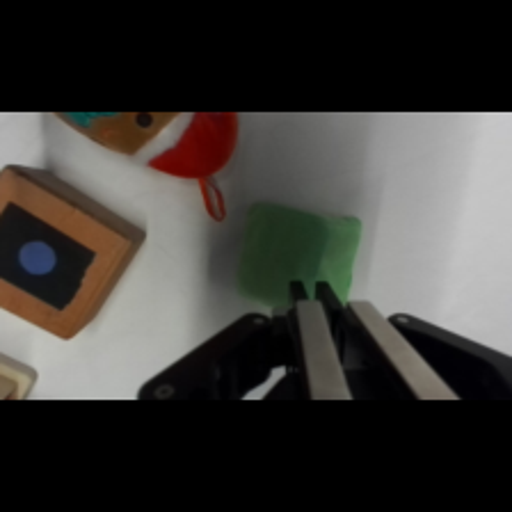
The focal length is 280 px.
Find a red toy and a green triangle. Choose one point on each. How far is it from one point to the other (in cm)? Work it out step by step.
Red toy: at (197, 145), depth: about 16.5 cm
Green triangle: at (300, 257), depth: about 19.7 cm
Gap across the image: about 9.4 cm
Depth gap = 19.7 - 16.5 = 3.2 cm
Straight-line distance = sqrt(gap across the image^2 + depth gap^2) = sqrt(9.4^2 + 3.2^2) = 9.9 cm
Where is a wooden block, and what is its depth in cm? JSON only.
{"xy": [56, 257], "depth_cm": 18.3}
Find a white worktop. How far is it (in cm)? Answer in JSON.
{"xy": [435, 206], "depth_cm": 24.6}
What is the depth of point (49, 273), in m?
0.185
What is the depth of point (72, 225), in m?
0.180
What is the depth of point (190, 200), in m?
0.221
